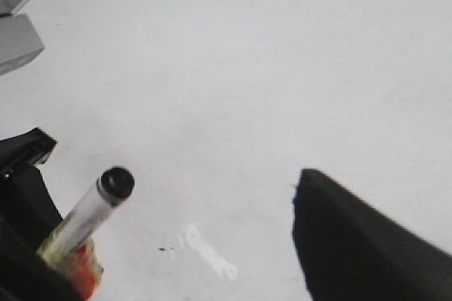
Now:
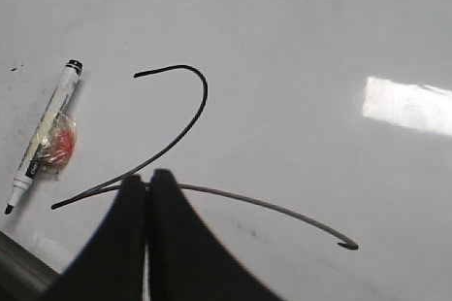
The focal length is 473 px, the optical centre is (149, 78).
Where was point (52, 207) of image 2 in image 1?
out of view
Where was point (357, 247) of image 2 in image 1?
out of view
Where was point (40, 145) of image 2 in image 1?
out of view
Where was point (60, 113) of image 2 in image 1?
out of view
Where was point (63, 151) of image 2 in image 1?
out of view
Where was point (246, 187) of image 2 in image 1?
out of view
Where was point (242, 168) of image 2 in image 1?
out of view
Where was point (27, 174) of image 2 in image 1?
out of view
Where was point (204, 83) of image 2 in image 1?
out of view
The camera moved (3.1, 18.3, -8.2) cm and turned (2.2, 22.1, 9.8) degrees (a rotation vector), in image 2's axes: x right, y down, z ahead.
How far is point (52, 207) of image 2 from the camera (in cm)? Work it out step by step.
Same point in image 1: out of view, so can't triangulate
Estimated depth ~ 38.0 cm
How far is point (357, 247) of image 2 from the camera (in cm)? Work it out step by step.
Same point in image 1: out of view, so can't triangulate
Estimated depth ~ 28.5 cm
